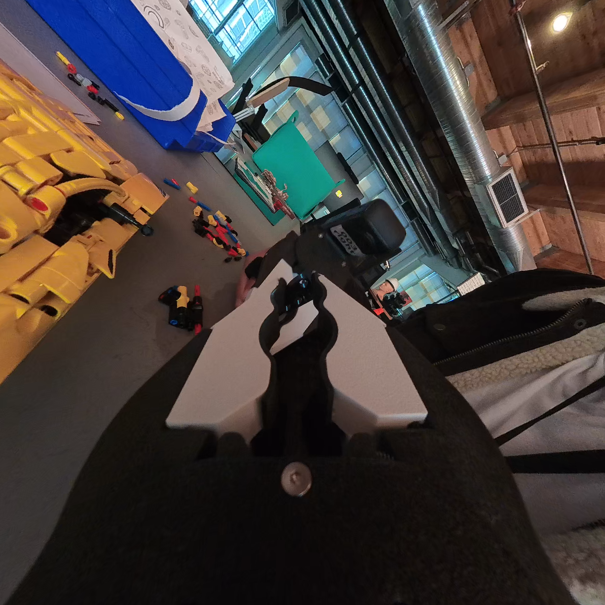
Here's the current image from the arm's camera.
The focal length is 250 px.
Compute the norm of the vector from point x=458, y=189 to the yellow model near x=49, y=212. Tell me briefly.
Straight line: 6.07 m.
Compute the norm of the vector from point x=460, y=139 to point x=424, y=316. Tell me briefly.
Straight line: 3.80 m.
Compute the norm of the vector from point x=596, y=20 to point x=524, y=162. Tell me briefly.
Straight line: 1.72 m.
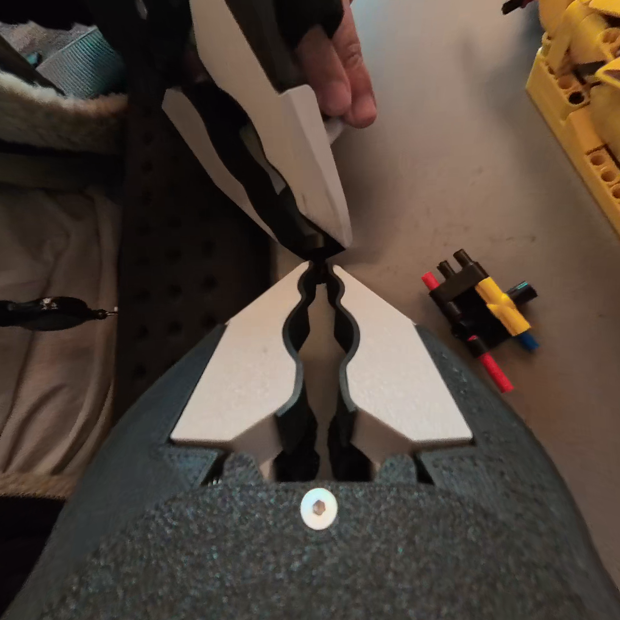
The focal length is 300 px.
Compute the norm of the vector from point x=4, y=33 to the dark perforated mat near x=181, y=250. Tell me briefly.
Straight line: 0.29 m.
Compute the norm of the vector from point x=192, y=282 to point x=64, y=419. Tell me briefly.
Straight line: 0.15 m.
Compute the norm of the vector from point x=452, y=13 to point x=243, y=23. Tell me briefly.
Straight line: 0.13 m.
